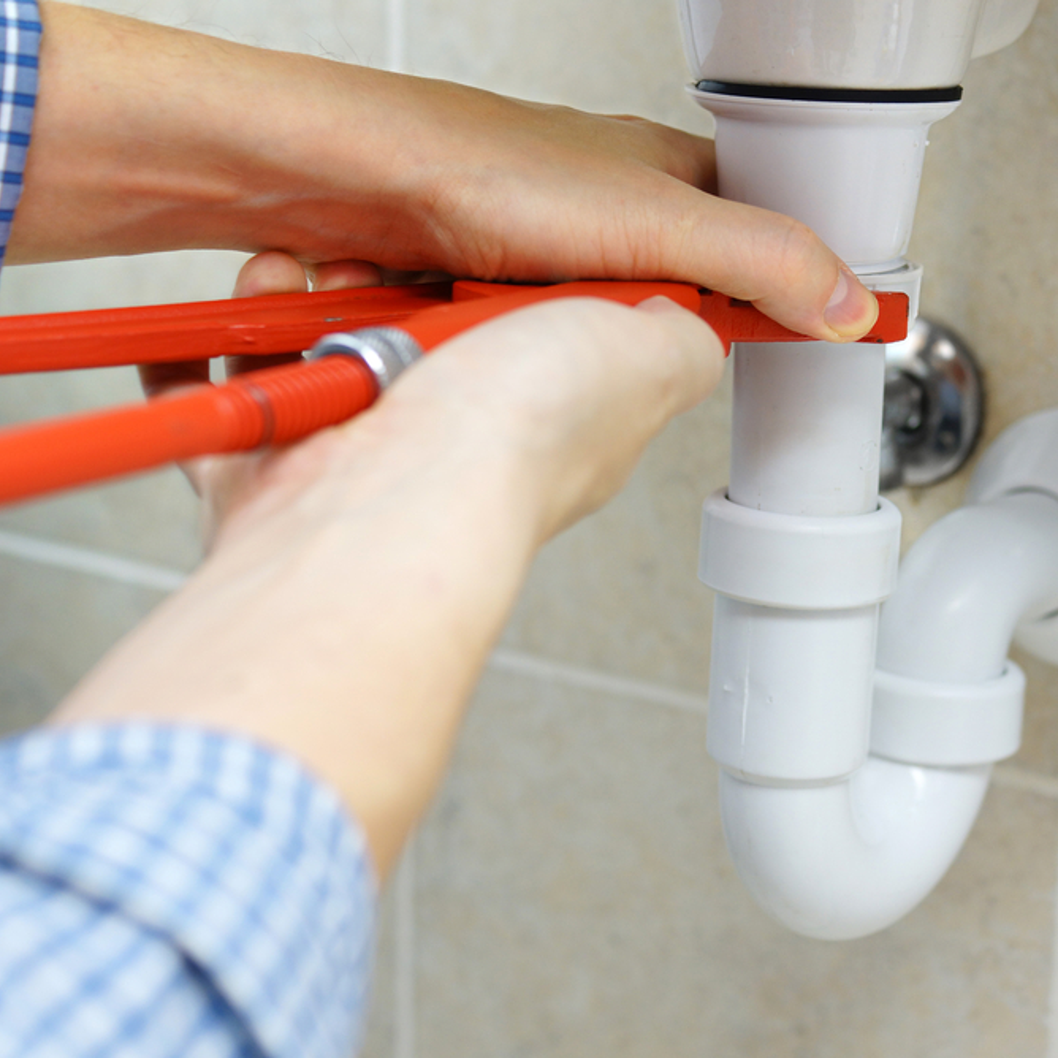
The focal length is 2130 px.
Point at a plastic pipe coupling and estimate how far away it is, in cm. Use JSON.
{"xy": [794, 637], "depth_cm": 58.9}
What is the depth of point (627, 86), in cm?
77.3
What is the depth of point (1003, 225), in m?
0.711
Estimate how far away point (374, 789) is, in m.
0.405
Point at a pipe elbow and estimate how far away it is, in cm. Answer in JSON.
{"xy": [849, 843], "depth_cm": 62.9}
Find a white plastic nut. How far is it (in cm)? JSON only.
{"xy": [799, 556], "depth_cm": 57.5}
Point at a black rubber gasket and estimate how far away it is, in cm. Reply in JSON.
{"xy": [827, 94], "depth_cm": 53.9}
